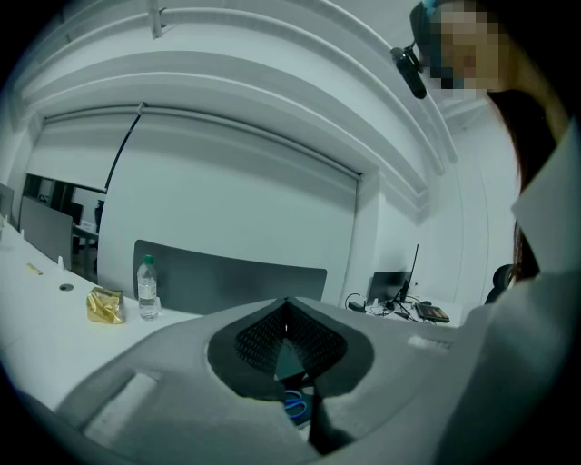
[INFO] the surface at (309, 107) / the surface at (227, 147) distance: 0.59 meters
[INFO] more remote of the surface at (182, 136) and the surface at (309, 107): The surface at (309, 107)
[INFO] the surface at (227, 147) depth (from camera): 0.72 meters
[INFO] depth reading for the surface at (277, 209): 0.83 meters
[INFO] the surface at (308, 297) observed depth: 0.61 meters
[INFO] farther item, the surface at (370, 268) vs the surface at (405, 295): The surface at (370, 268)
